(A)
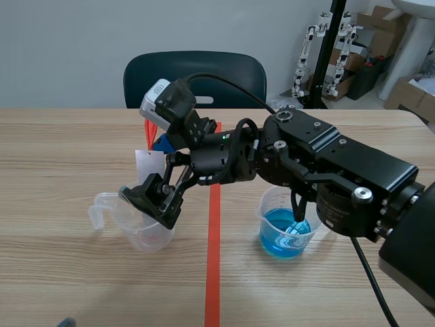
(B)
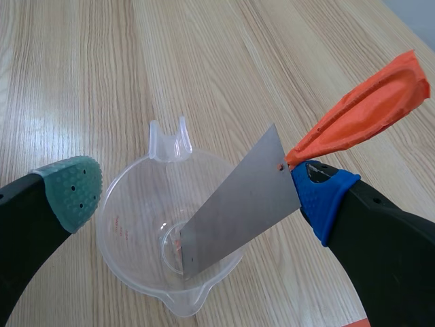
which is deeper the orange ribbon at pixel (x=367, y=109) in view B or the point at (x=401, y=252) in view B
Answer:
orange ribbon at pixel (x=367, y=109) in view B
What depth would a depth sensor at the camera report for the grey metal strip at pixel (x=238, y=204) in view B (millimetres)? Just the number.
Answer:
153
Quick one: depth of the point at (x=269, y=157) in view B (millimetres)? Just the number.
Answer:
128
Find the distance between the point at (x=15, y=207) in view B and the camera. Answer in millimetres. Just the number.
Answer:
75
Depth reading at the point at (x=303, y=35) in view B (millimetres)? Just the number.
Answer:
385
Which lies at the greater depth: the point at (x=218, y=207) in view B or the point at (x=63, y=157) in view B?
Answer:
point at (x=63, y=157) in view B
